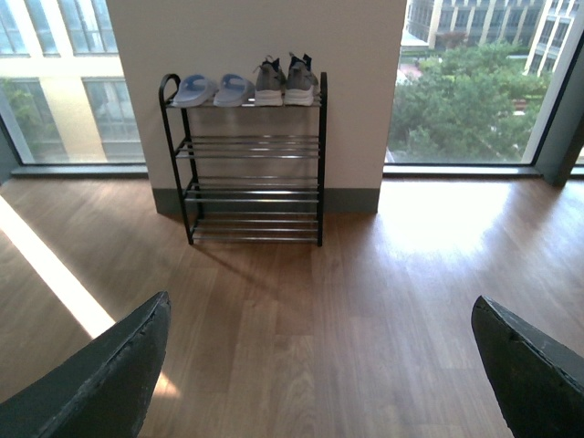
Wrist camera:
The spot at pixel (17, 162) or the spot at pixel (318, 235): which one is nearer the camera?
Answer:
The nearer to the camera, of the spot at pixel (17, 162) and the spot at pixel (318, 235), is the spot at pixel (318, 235).
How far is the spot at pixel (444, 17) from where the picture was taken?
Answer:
The spot at pixel (444, 17) is at a depth of 1.46 m.
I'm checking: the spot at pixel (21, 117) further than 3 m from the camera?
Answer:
no
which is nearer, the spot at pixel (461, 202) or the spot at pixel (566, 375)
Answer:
Of the two, the spot at pixel (461, 202) and the spot at pixel (566, 375), the one nearest the camera is the spot at pixel (566, 375).
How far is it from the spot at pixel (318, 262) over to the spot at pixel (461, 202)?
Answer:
The vector from the spot at pixel (318, 262) to the spot at pixel (461, 202) has a length of 0.78 m.
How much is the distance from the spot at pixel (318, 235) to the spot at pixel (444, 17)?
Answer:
The real-world distance between the spot at pixel (318, 235) and the spot at pixel (444, 17) is approximately 1.03 m.
